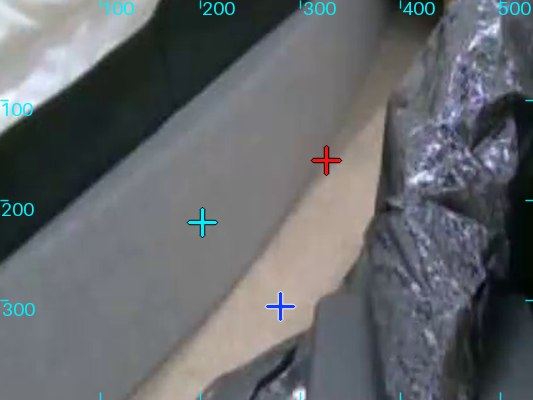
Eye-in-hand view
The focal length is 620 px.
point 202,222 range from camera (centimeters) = 78
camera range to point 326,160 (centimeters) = 103
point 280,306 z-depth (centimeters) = 78
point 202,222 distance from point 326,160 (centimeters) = 31
